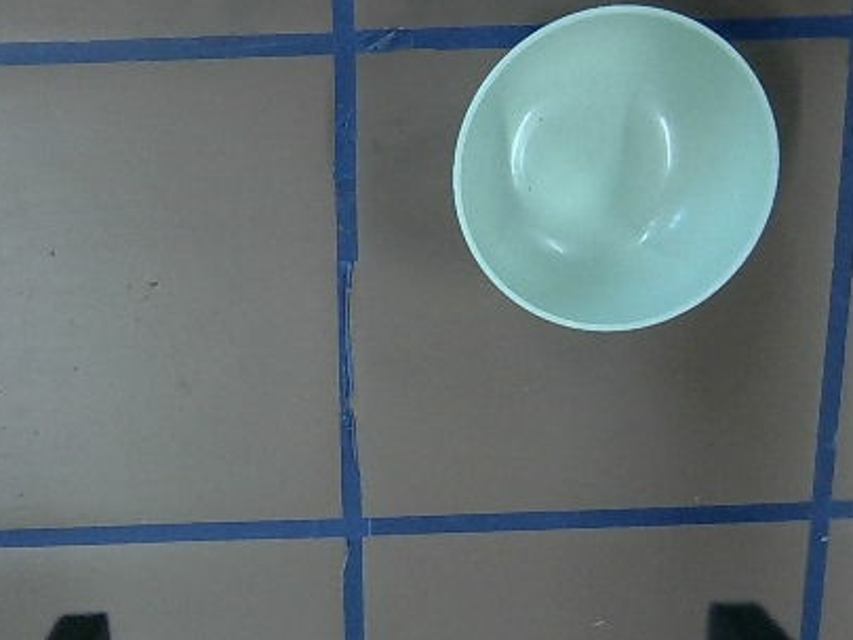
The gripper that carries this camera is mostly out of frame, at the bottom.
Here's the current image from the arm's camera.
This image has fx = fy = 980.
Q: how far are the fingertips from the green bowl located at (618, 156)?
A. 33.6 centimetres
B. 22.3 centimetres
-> A
